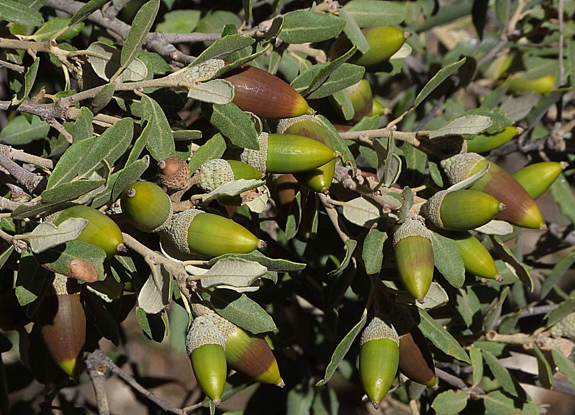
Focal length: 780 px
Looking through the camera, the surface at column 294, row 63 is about 28 cm away.
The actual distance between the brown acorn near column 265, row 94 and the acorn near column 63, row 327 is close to 9 cm.
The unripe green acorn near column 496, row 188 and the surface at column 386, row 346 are 6 cm apart.
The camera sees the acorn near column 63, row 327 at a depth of 23 cm.
